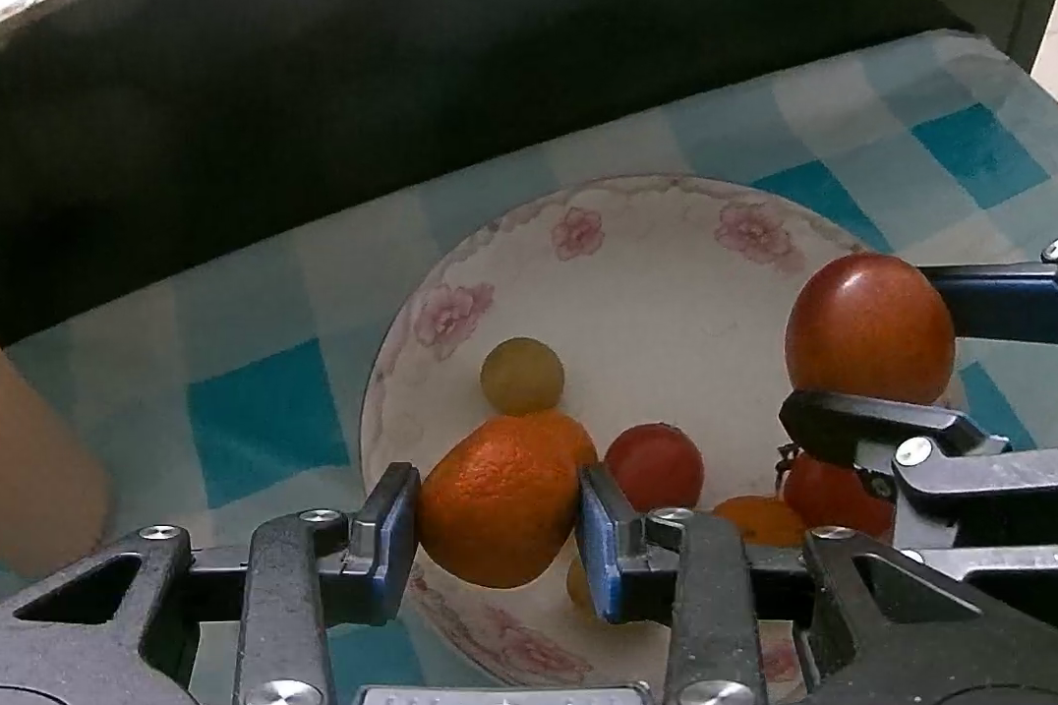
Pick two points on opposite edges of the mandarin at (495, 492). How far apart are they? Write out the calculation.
True span ≈ 3.5 cm
Opposite edges: (492, 418), (501, 588)
Span in pixels = √((501 − 492)² + (588 − 418)²) = 170 px
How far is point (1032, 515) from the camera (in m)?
0.089
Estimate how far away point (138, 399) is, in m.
0.260
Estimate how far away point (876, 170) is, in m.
0.289
